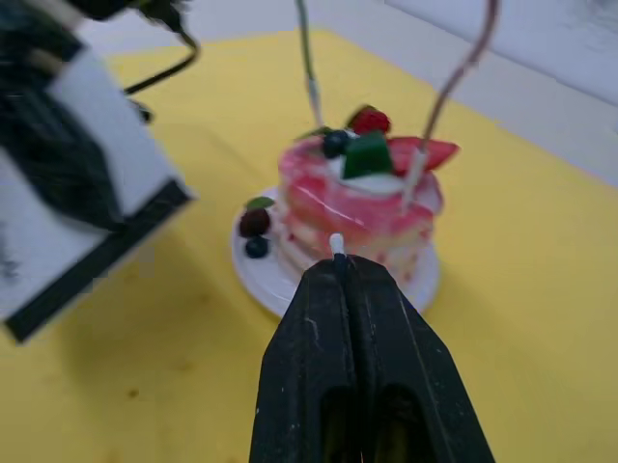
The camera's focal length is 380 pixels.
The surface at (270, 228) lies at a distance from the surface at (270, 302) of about 4.2 centimetres.
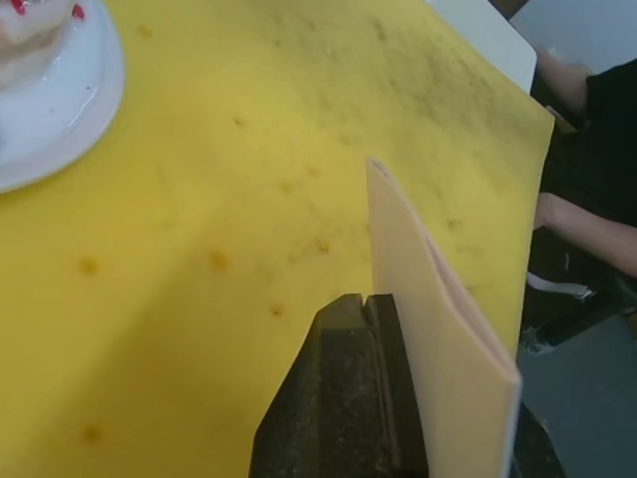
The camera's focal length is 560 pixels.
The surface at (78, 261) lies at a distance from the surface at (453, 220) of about 15.2 centimetres.
